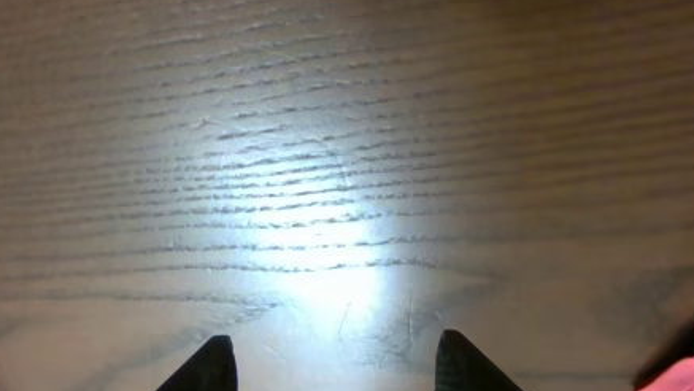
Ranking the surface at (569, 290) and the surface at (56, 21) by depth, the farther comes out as the surface at (569, 290).
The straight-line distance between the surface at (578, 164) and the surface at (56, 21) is 18 centimetres.
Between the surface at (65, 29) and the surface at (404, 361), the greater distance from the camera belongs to the surface at (404, 361).
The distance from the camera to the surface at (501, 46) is 16 centimetres.
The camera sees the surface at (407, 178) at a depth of 18 centimetres.
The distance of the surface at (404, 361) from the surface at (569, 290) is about 7 centimetres.
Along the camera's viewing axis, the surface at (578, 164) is 18 centimetres out.
